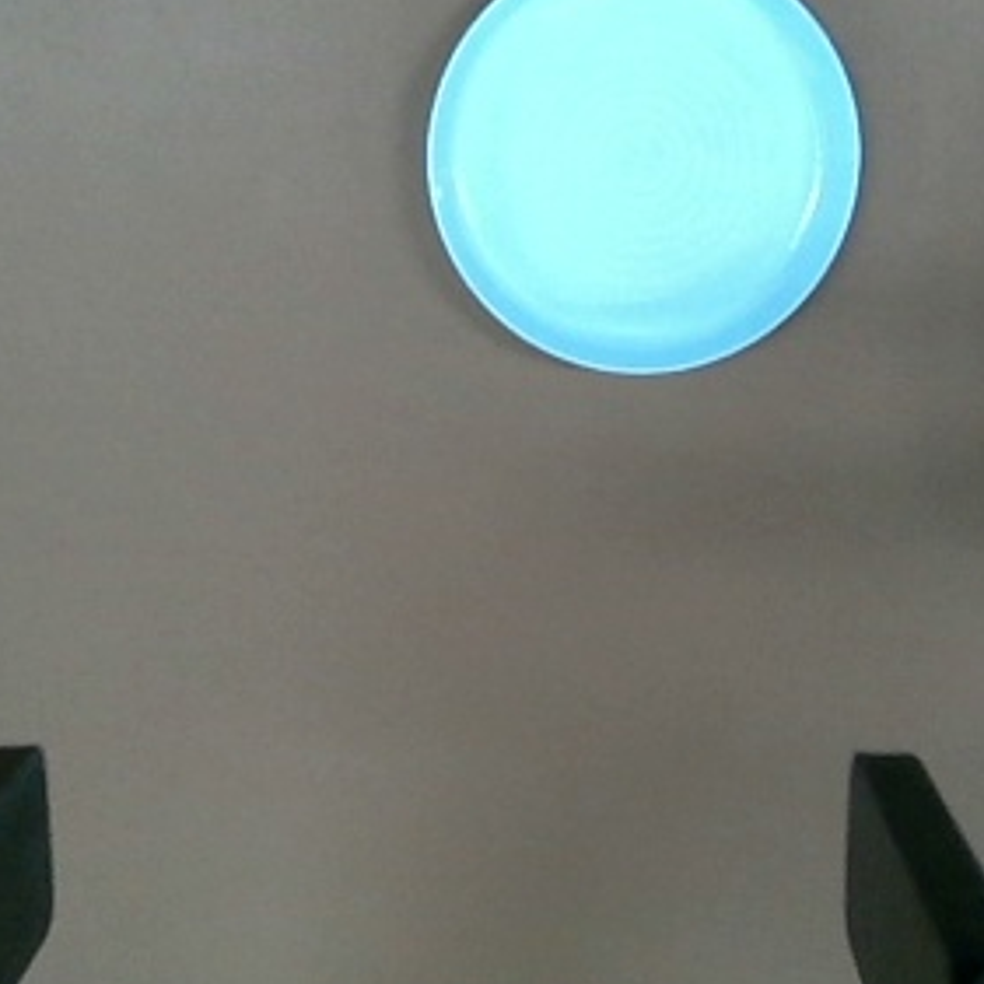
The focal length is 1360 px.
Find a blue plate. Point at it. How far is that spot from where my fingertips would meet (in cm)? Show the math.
Where the fingertips would meet: pixel (448, 828), depth: about 16.4 cm
Blue plate: pixel (642, 127), depth: about 59.3 cm
Ahead = object depth - fingertip depth = 59.3 - 16.4 = 42.9 cm
Right of the fingertips: about 5.8 cm
Down from the fingertips: about -14.4 cm
Straight-line distance = sqrt(ahead^2 + right^2 + down^2) = sqrt(42.9^2 + 5.8^2 + (-14.4)^2) = 45.6 cm
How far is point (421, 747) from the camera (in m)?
0.632
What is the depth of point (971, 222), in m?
0.610
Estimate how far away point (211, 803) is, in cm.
63.1
